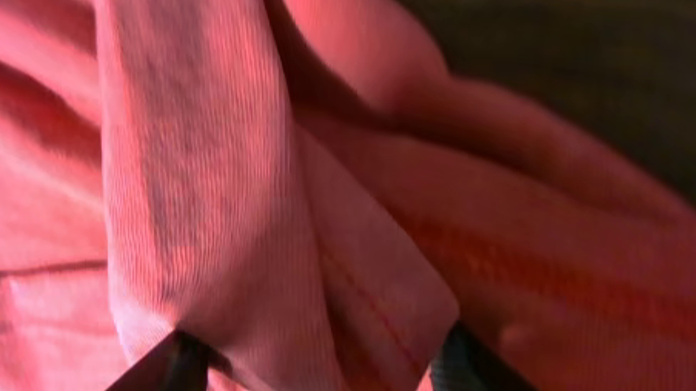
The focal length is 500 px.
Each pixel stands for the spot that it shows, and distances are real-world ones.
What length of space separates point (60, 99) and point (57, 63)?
1.2 centimetres

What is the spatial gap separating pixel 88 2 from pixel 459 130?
0.091 m

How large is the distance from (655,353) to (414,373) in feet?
0.150

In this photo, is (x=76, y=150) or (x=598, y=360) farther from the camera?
(x=76, y=150)

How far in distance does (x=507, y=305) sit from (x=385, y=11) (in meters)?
0.062

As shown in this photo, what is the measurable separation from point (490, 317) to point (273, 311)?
4.2 cm

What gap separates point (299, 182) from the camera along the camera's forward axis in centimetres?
9.5

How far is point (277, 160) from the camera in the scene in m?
0.093

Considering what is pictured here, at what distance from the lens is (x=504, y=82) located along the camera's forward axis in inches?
3.90

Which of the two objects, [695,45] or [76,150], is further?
[76,150]

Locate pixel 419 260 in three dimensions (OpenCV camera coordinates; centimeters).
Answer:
(1.4, 1.3, 9.8)

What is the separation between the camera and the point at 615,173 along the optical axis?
3.75 inches

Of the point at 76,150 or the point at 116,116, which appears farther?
the point at 76,150

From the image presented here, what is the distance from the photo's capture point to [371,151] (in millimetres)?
102

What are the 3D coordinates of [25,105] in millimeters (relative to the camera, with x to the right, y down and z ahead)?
(-84, -23, 124)

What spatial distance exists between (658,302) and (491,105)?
4.8cm

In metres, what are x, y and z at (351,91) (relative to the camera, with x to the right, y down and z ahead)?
(0.001, -0.021, 0.103)

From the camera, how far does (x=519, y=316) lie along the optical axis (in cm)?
10.0

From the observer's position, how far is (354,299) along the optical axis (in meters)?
0.095

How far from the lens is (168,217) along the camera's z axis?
93mm

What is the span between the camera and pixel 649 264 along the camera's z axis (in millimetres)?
96
